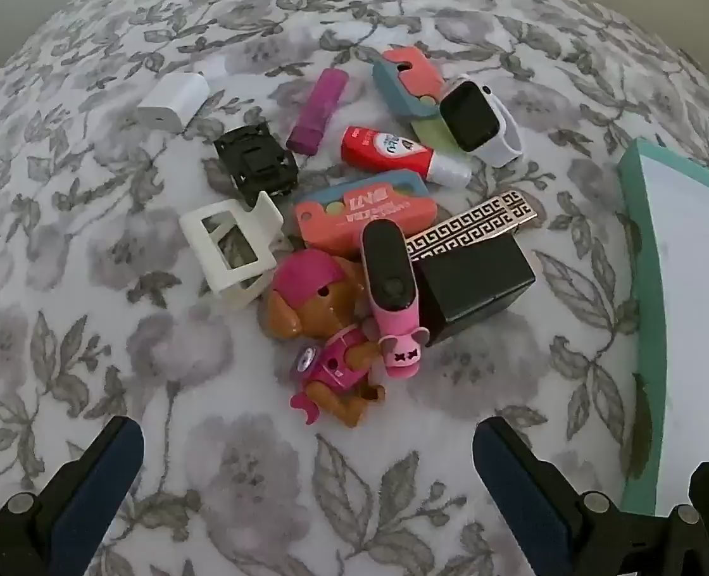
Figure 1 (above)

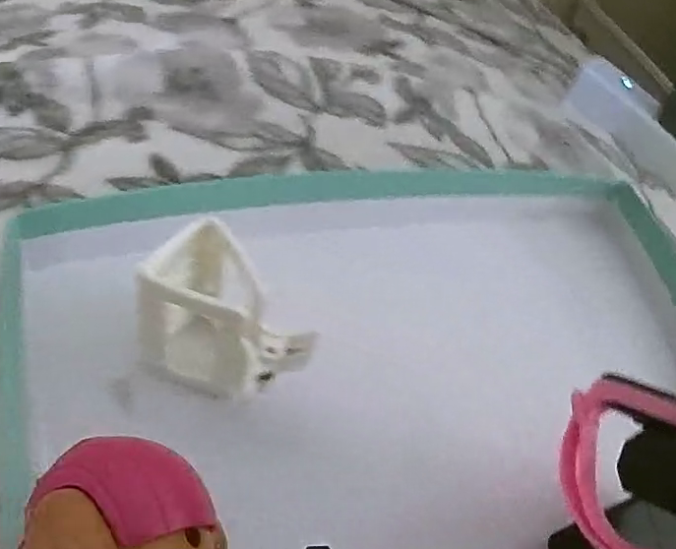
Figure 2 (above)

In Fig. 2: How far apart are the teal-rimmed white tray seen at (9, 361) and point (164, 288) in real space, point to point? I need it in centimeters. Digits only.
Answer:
5.3
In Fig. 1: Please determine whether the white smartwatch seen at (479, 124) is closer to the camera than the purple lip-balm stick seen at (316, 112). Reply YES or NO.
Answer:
YES
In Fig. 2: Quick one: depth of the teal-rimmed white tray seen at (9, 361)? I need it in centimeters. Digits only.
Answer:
15.6
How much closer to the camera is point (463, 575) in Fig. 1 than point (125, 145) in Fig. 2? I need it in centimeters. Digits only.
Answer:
12.1
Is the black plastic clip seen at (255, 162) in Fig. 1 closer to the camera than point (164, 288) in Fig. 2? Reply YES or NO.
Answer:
NO
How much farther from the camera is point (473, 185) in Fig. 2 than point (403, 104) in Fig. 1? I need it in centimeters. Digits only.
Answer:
3.7
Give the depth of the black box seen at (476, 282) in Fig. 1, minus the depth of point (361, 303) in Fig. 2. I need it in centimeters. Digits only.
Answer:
-7.6
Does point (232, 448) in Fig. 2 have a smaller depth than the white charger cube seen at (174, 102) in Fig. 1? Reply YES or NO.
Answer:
YES
